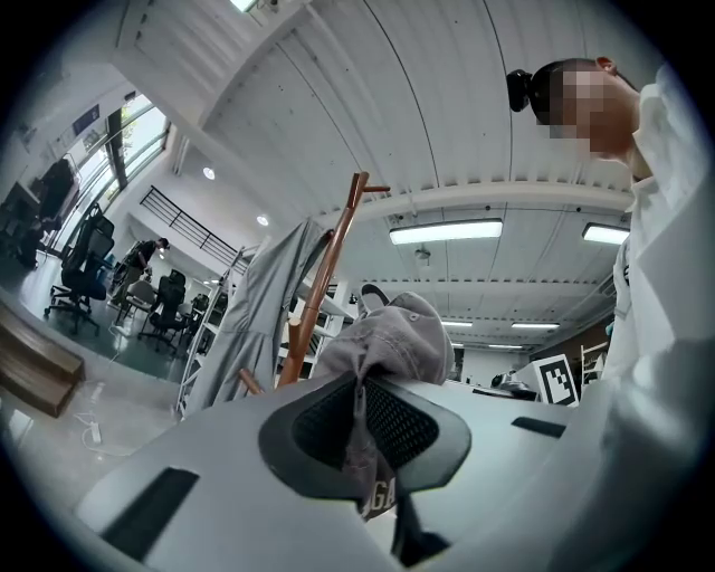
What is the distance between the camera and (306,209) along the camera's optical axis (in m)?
2.299

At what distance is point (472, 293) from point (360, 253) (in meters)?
2.378

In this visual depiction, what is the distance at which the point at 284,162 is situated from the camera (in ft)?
5.383

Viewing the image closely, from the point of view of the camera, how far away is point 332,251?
378mm

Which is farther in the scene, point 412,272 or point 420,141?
point 412,272

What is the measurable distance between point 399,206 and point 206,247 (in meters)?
6.297

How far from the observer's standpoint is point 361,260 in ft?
10.404

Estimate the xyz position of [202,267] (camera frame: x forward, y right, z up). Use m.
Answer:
(4.262, -4.967, 0.608)

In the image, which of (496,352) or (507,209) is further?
(496,352)

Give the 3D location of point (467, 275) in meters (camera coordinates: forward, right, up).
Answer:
(2.705, 1.960, 0.199)

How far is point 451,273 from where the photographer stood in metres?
2.783

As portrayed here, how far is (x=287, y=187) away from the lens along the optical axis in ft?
6.488

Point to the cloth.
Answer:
(394, 336)

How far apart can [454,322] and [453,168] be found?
3.573 metres

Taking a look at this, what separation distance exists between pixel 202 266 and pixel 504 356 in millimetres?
10092

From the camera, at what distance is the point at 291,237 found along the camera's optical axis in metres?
0.385

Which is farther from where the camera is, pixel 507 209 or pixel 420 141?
pixel 507 209

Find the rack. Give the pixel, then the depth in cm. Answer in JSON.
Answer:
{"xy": [325, 279], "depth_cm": 35.2}

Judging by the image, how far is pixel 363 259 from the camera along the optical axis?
123.16 inches
